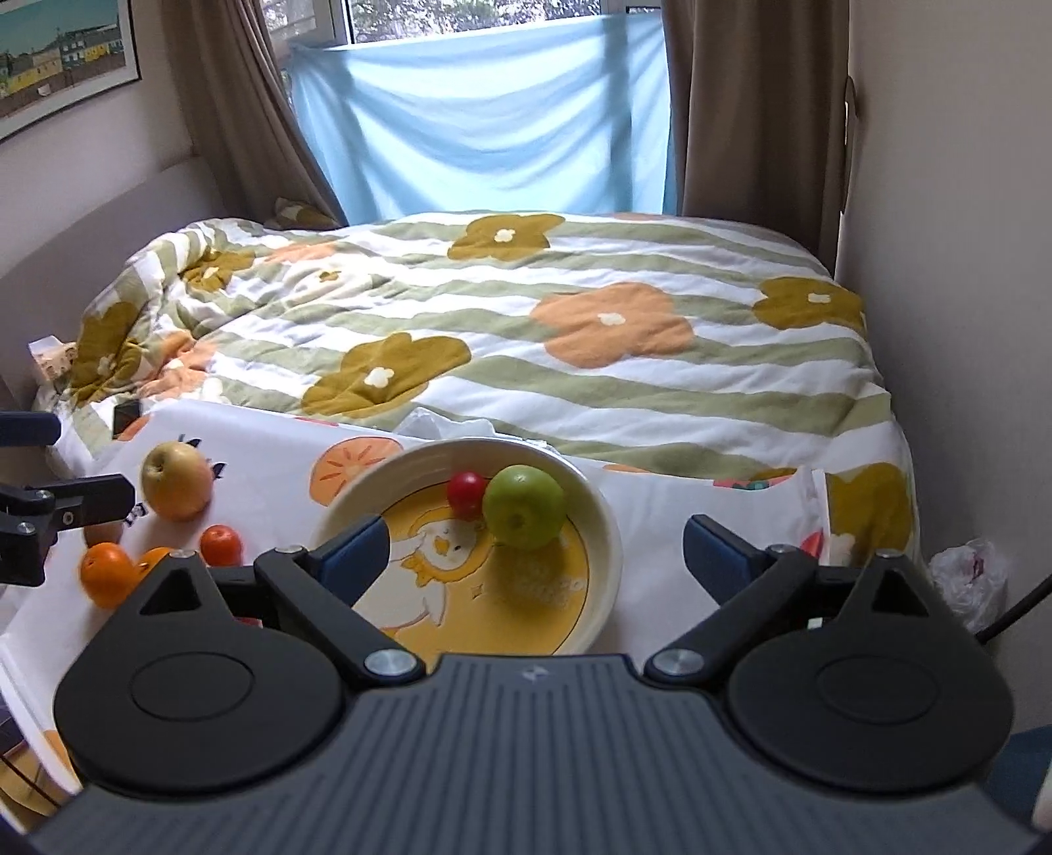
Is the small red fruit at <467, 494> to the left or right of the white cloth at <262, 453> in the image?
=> right
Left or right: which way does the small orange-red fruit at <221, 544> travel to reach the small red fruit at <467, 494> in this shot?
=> right
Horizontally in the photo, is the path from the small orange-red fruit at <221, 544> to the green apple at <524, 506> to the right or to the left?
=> right
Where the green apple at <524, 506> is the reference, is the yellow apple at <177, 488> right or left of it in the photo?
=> left
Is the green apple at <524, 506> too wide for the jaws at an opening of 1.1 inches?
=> yes
